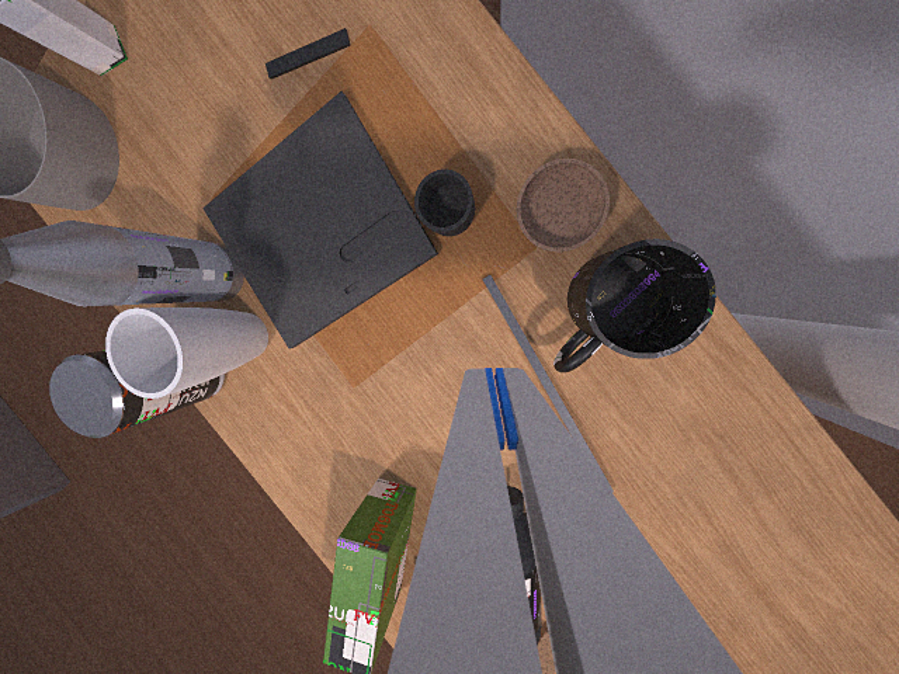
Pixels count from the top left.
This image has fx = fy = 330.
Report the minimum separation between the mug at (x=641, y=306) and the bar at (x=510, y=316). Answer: 2.3 centimetres
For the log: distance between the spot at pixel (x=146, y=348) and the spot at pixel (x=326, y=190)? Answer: 21.6 centimetres
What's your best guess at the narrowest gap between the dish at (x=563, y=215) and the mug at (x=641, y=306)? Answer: 1.5 centimetres
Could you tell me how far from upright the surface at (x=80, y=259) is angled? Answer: 27°
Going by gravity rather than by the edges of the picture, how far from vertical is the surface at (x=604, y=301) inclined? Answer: 90°
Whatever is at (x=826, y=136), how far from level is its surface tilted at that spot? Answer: 90°
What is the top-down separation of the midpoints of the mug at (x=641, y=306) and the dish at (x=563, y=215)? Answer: 9.2 centimetres
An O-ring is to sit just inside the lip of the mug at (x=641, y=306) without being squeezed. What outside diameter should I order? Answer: 7.3 centimetres
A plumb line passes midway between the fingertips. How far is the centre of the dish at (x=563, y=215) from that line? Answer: 10.6 centimetres
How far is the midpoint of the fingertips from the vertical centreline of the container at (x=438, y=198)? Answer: 11.2 centimetres
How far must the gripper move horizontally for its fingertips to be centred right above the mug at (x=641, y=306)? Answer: 10.1 centimetres
